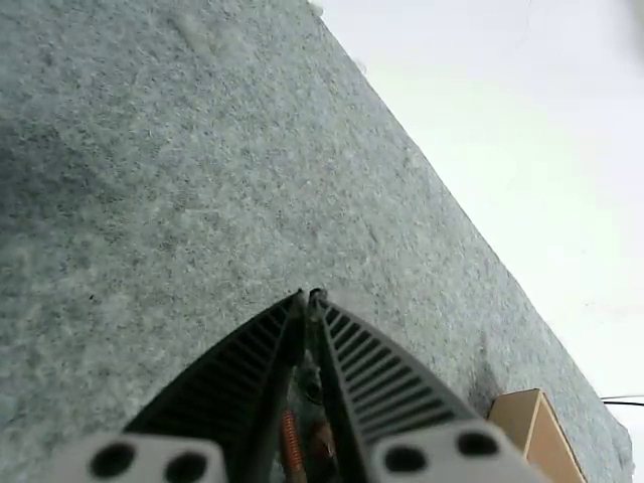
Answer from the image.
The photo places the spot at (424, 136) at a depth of 18 inches.
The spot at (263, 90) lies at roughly 12 inches from the camera.
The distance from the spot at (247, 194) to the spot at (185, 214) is 2 inches.
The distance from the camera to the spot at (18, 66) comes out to 7 inches.
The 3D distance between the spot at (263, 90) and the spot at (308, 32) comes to 4 inches.
